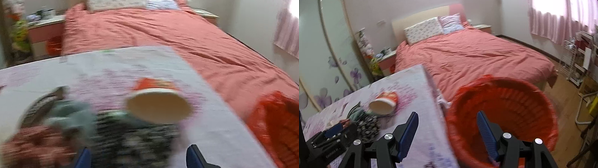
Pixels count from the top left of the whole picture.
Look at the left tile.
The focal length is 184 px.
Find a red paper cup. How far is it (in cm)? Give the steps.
Pixel: (158, 101)
Edge pixels: (127, 95), (193, 108)
Size in the image = sqrt((193 - 127)**2 + (108 - 95)**2) = 67 px
True size ~ 8.6 cm
Distance = focal length * true size / size in the image = 184 * 8.6 / 67 = 23.6 cm
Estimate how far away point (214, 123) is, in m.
0.257
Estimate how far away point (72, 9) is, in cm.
156.7
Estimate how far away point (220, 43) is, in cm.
122.8
